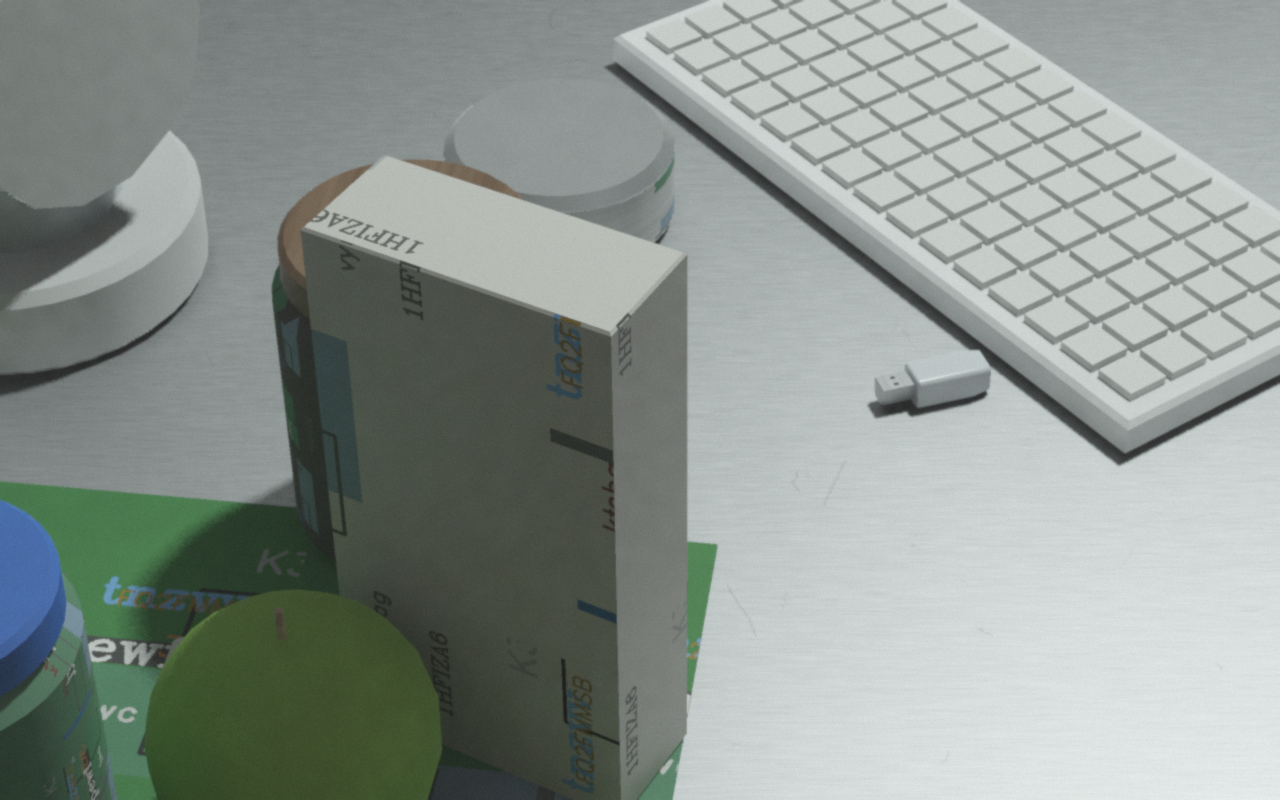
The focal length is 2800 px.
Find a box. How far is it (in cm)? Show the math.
Position in the image: (511, 466)
Edges: (327, 477), (686, 477)
Size in the image = 686 − 327 = 359 px
True size ≈ 10.3 cm
Depth = focal length × true size ÷ size in the image = 2800 × 10.3 ÷ 359 = 80.3 cm
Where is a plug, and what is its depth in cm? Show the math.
Position in the image: (936, 379)
Edges: (875, 392), (990, 368)
Size in the image = √((990 − 875)² + (392 − 368)²) = 117 px
True size ≈ 4.1 cm
Depth = focal length × true size ÷ size in the image = 2800 × 4.1 ÷ 117 = 98.1 cm
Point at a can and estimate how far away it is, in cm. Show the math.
Position in the image: (574, 151)
Edges: (467, 109), (674, 178)
Size in the image = √((674 − 467)² + (178 − 109)²) = 218 px
True size ≈ 8.4 cm
Depth = focal length × true size ÷ size in the image = 2800 × 8.4 ÷ 218 = 107.9 cm
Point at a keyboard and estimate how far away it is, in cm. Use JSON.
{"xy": [993, 194], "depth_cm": 102.6}
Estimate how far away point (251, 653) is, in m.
0.760
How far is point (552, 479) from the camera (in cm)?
74.1
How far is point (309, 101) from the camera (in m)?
1.110
